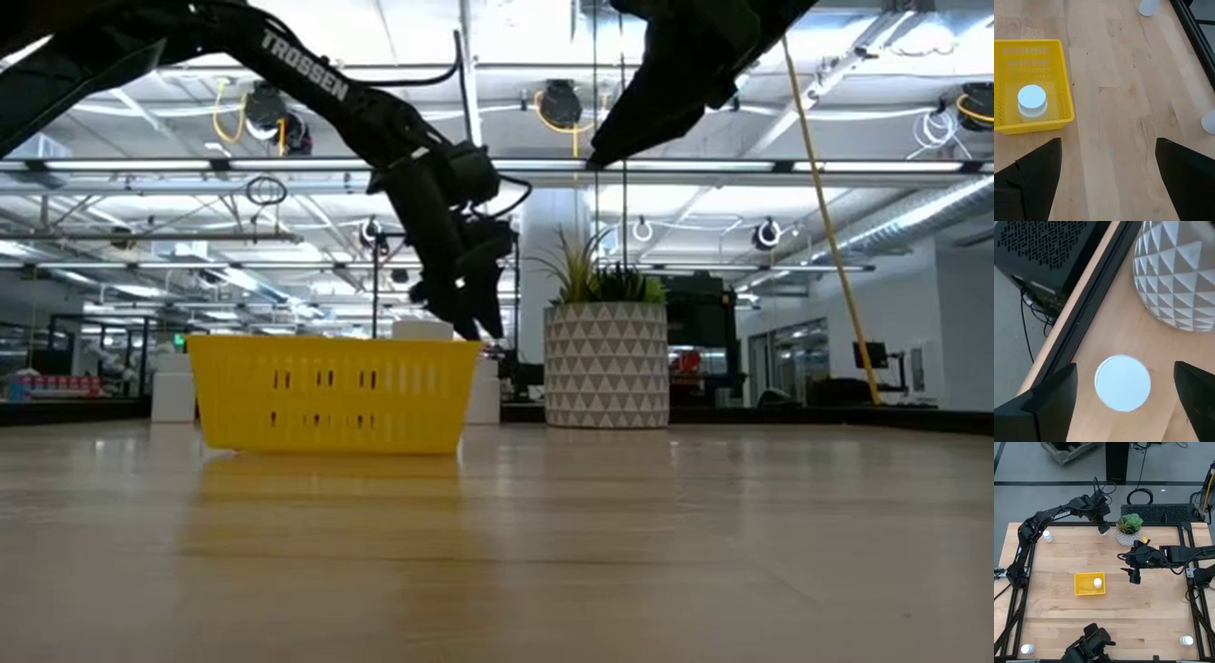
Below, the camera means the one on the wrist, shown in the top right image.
Relative to the end effector, the basket seen at (1017, 68) falls on the left.
The distance from the camera to the basket seen at (1017, 68) is 34.5 centimeters.
